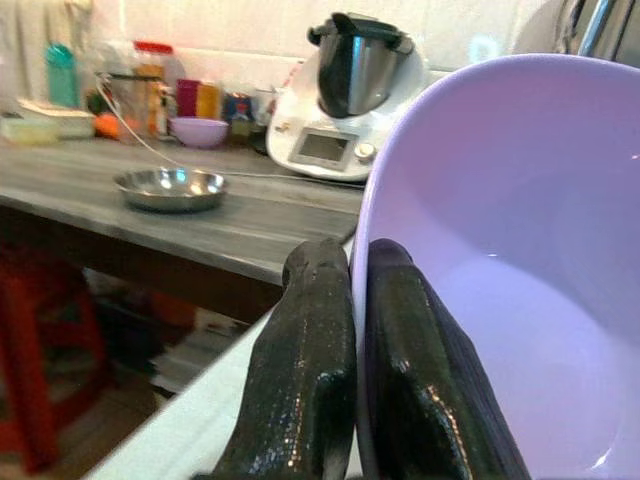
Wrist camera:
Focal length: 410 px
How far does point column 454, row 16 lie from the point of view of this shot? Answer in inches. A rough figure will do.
It's roughly 37 in from the lens.
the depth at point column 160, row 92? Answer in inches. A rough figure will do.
Roughly 43 in.
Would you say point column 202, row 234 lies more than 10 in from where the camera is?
yep
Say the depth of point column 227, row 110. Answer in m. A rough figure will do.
1.14 m, roughly.
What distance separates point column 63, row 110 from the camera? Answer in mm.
That's 1007 mm.
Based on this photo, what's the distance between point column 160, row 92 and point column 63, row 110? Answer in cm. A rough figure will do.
Roughly 24 cm in a straight line.
